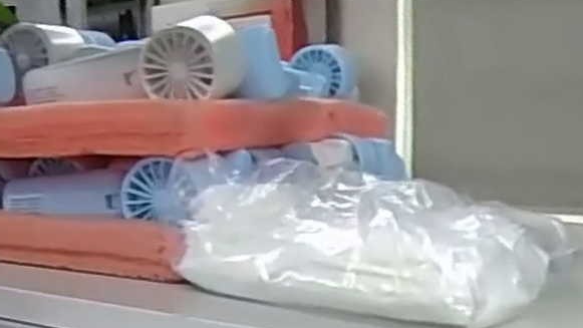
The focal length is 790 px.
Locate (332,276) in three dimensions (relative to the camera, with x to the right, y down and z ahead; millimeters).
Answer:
(19, 52, 367)

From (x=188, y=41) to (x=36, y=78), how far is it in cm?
13.3

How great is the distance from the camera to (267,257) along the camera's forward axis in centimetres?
39.3

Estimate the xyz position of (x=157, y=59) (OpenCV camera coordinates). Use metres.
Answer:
(-0.084, -0.066, 0.491)

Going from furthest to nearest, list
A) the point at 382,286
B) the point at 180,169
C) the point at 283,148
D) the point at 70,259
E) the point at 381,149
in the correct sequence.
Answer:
the point at 381,149
the point at 283,148
the point at 70,259
the point at 180,169
the point at 382,286

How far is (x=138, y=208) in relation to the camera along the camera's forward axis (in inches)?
18.59

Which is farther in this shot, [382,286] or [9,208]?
[9,208]

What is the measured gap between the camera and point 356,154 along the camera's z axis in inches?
27.06

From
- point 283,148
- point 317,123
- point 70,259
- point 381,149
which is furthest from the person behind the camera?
point 381,149

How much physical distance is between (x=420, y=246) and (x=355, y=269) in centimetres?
3.1

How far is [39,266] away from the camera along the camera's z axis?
1.593 ft

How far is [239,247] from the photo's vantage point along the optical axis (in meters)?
0.42

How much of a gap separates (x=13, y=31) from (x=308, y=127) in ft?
0.79

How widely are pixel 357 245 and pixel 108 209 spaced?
173 millimetres

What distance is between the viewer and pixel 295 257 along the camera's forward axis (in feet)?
1.27

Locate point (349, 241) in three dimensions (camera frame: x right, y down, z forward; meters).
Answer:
(0.028, 0.038, 0.392)

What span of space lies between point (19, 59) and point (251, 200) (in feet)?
0.81

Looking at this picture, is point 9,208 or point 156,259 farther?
point 9,208

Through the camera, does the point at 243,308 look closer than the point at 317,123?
Yes

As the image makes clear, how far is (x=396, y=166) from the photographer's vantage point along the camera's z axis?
75.9 cm

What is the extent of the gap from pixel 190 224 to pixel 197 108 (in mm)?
69

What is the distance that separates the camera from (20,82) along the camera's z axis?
55.2cm

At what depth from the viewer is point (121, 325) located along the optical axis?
397mm
